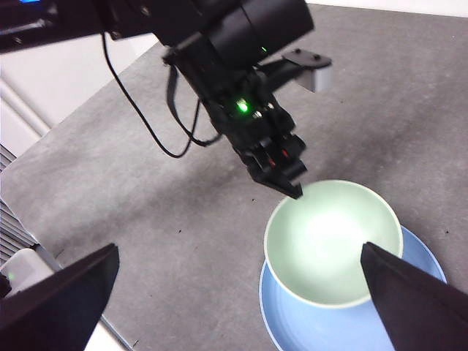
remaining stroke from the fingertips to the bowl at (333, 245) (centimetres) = 21
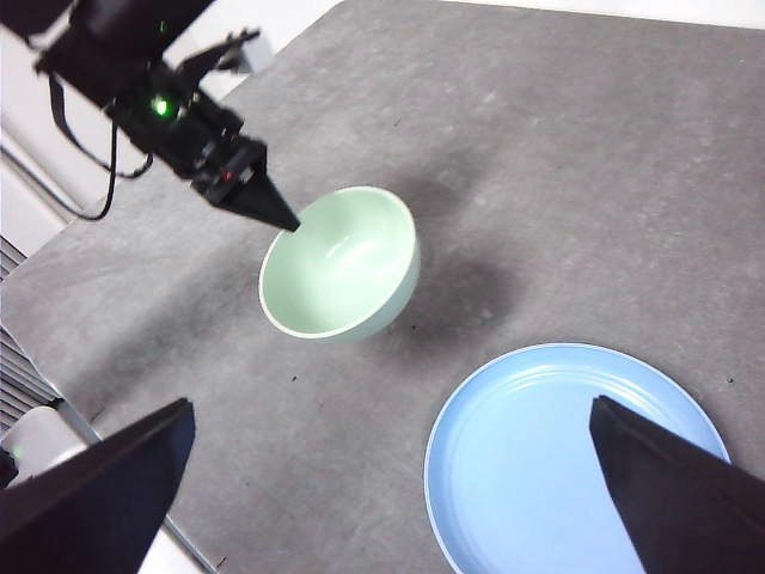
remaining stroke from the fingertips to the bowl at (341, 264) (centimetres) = 36
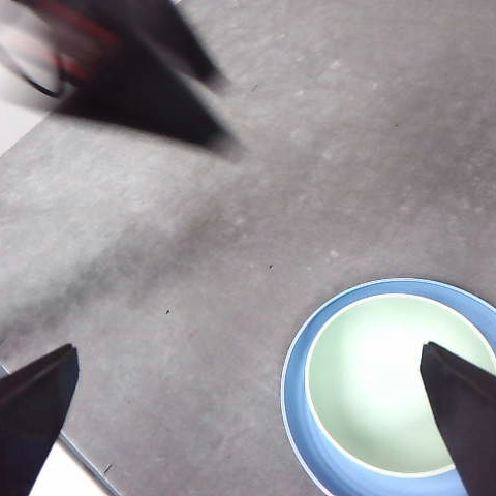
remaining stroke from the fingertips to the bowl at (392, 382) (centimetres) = 22
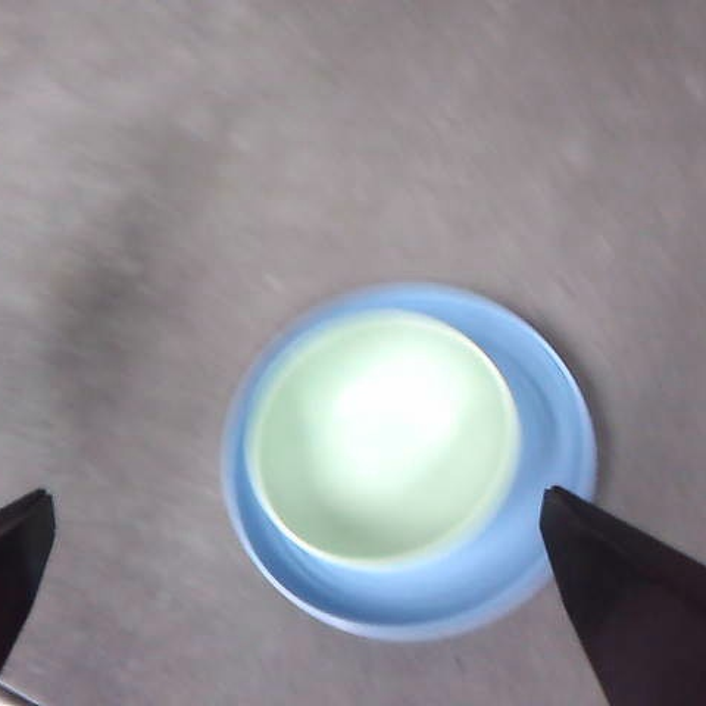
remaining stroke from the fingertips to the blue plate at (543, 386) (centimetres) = 23
